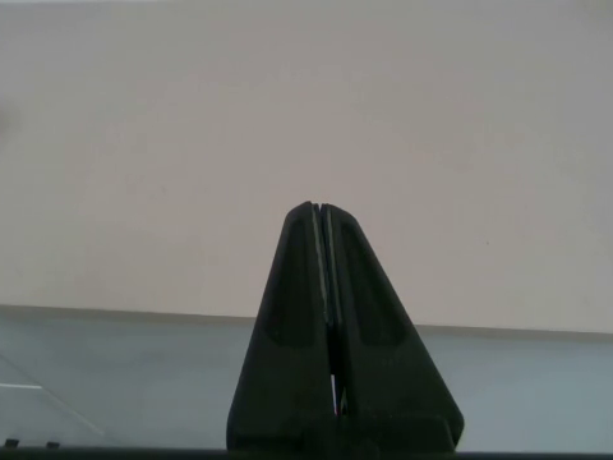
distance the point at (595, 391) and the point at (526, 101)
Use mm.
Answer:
274 mm.
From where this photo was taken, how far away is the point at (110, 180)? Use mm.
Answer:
375 mm.
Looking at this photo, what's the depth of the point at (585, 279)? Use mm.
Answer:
320 mm.
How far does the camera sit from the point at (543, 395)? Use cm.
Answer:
37.9 cm.
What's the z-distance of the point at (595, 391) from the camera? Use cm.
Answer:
36.3 cm.
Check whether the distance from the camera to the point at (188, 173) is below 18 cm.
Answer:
No.
